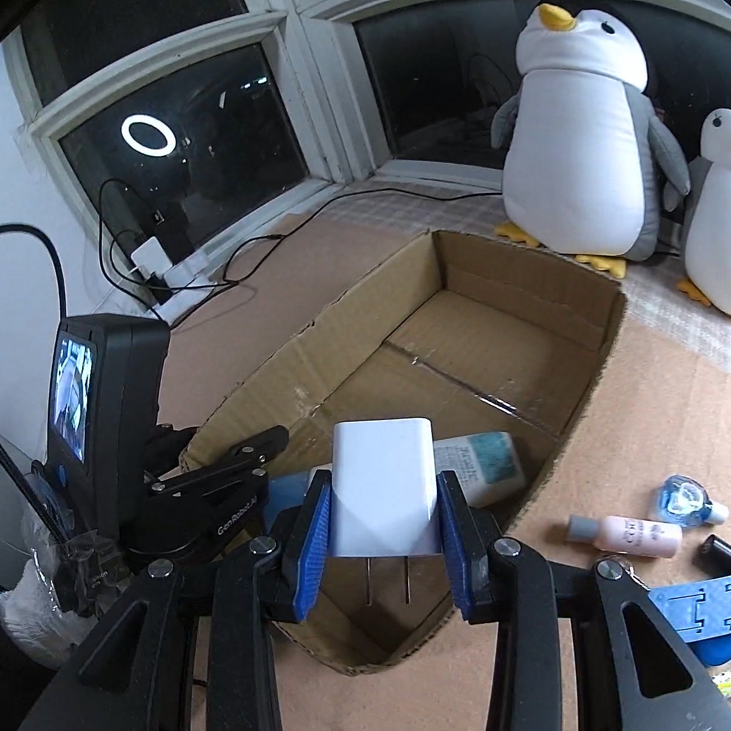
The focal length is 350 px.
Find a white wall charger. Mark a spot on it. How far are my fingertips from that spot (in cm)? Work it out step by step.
Where the fingertips would meet: pixel (386, 487), depth ≈ 12.9 cm
White wall charger: pixel (383, 463), depth ≈ 11.1 cm
Forward = object depth − fingertip depth = 11.1 − 12.9 = -1.8 cm
Right of the fingertips ≈ -0.1 cm
Down from the fingertips ≈ -1.3 cm
Distance = √(forward² + right² + down²) = √((-1.8)² + (-0.1)² + (-1.3)²) = 2.2 cm
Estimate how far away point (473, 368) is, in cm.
24.3
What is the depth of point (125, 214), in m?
0.328
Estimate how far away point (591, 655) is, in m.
0.045
